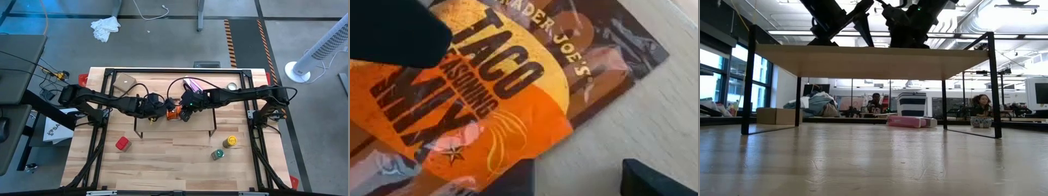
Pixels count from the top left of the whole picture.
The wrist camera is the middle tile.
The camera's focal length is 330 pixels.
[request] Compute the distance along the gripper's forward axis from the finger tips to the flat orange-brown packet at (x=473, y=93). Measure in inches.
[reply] About 0.4 in.
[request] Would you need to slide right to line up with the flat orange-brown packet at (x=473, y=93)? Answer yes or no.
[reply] No.
